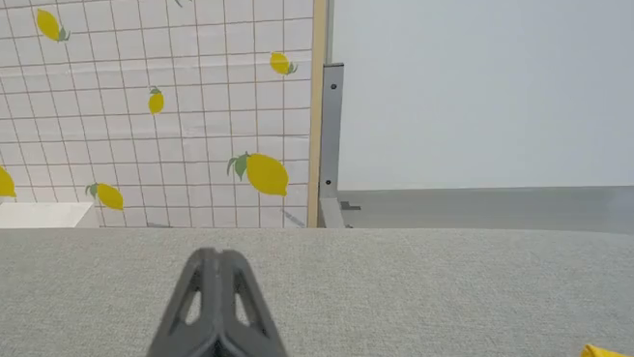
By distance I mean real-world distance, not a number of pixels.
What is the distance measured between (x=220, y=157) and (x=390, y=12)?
1.440ft

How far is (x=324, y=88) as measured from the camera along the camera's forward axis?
3.016ft

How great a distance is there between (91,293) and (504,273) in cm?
31.1

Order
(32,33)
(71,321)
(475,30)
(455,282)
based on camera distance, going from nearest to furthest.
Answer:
(71,321), (455,282), (32,33), (475,30)

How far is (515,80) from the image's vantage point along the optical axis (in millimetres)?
1100

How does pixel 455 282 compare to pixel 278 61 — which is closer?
pixel 455 282

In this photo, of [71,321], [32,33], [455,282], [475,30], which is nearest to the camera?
[71,321]

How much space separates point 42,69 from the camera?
0.832 meters

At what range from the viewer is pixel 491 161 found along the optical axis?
117.1 centimetres

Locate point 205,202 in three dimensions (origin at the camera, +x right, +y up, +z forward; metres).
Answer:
(-0.227, -0.050, 0.968)

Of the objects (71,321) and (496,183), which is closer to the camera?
(71,321)

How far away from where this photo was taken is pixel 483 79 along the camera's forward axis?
43.01 inches

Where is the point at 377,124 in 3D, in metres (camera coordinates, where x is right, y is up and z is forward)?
(0.126, 0.115, 1.115)

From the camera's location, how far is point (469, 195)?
1.204 meters

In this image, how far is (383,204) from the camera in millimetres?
1202

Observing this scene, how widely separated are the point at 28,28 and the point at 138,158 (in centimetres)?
31.4

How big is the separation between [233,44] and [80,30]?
28.0cm

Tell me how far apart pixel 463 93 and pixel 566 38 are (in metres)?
0.204

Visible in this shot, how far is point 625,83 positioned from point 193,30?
87.1 centimetres

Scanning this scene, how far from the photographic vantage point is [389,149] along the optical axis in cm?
114.1

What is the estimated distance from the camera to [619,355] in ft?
0.920

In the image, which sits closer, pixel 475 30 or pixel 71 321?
pixel 71 321

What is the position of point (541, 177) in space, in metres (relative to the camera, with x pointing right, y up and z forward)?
(0.485, -0.003, 1.197)
